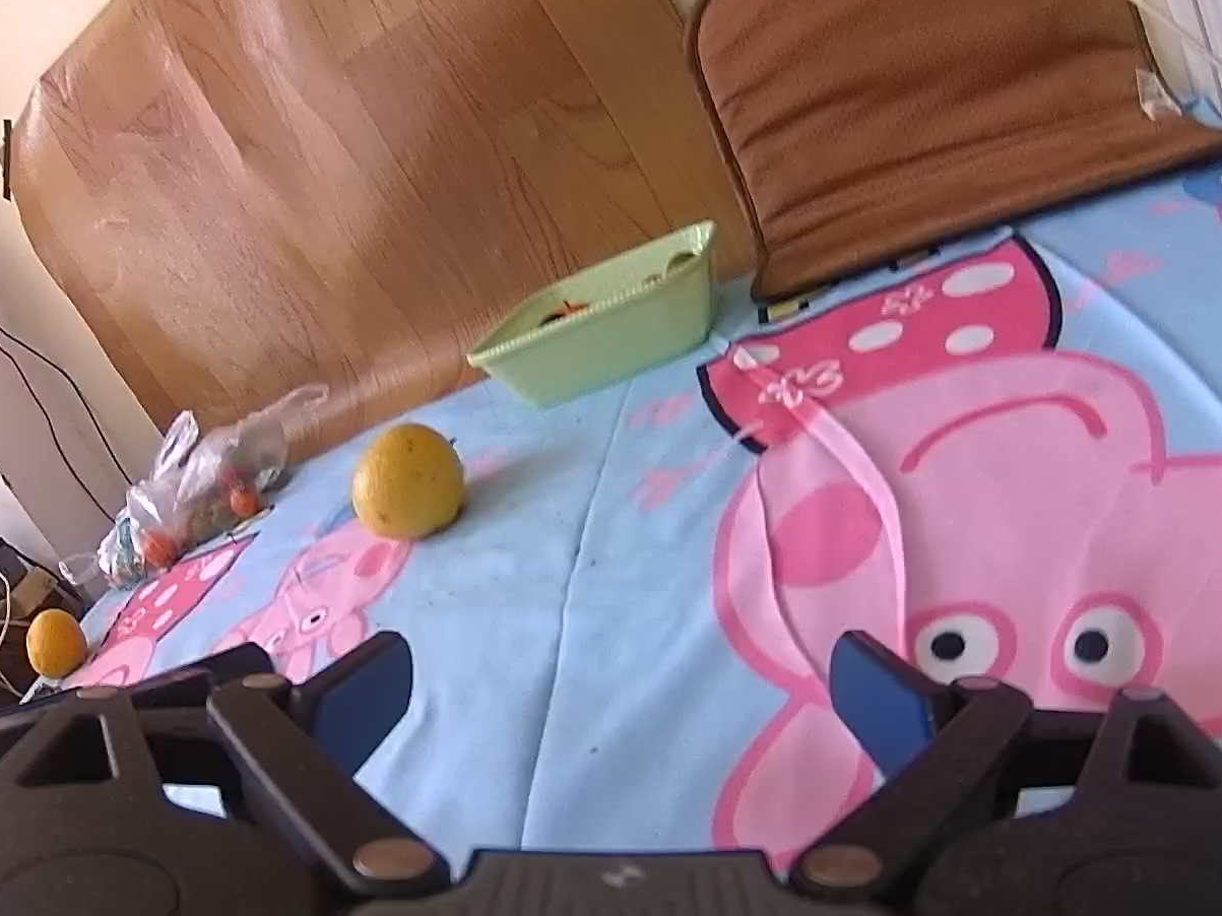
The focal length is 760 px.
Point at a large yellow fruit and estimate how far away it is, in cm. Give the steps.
Location: (408, 480)
Endpoints: (353, 510), (460, 457)
Size in the image = sqrt((460 - 353)**2 + (510 - 457)**2) = 119 px
Actual size ~ 6.5 cm
Depth = focal length * actual size / size in the image = 760 * 6.5 / 119 = 41.5 cm
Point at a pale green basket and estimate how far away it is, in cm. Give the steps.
Location: (606, 328)
Endpoints: (488, 373), (714, 278)
Size in the image = sqrt((714 - 488)**2 + (373 - 278)**2) = 245 px
Actual size ~ 15.6 cm
Depth = focal length * actual size / size in the image = 760 * 15.6 / 245 = 48.4 cm
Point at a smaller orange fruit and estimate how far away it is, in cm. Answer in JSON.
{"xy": [55, 643], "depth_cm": 53.0}
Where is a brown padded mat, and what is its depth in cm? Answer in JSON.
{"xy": [931, 84], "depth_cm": 49.1}
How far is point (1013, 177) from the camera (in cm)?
45.2
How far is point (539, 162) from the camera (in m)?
0.594
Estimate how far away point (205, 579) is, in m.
0.554
